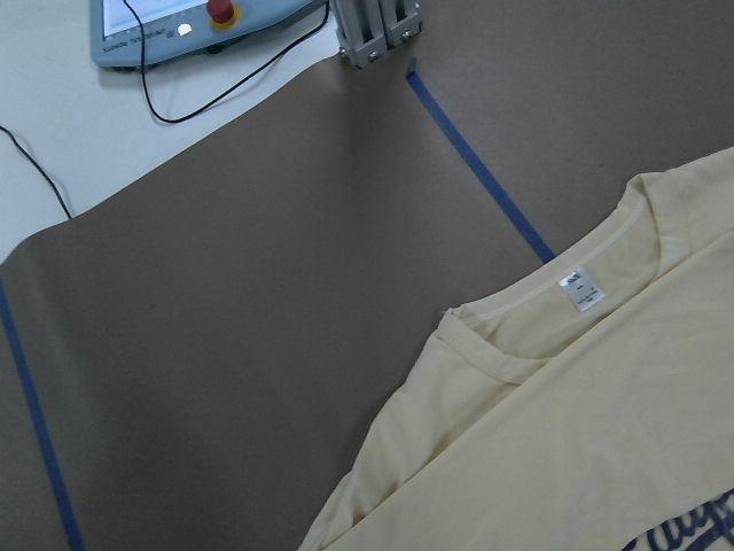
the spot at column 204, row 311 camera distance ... 0.45m
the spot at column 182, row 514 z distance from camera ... 0.40m
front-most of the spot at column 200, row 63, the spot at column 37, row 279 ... the spot at column 37, row 279
